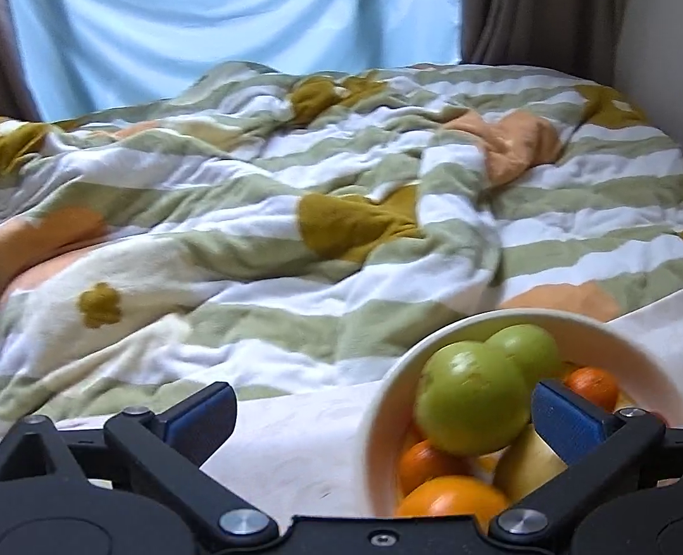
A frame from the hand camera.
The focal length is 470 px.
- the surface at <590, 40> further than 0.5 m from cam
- yes
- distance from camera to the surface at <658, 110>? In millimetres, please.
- The estimated depth of the surface at <658, 110> from the camera is 936 mm.
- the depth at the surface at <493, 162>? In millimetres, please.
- Seen from the camera, the surface at <493, 162> lies at a depth of 714 mm.
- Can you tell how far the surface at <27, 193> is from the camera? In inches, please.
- The surface at <27, 193> appears at a camera distance of 26.9 in.
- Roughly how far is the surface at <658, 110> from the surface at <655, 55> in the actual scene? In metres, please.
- The surface at <655, 55> lies at a distance from the surface at <658, 110> of about 0.144 m.
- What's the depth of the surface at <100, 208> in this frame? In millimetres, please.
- From the viewpoint of this photo, the surface at <100, 208> is 688 mm away.
